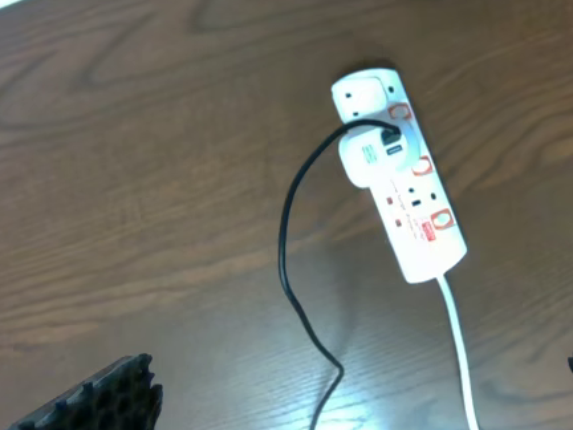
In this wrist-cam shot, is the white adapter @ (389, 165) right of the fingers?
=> yes
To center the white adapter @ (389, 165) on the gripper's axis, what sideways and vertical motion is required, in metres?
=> right 0.033 m and down 0.040 m
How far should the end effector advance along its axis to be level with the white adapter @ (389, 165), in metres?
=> around 0.292 m
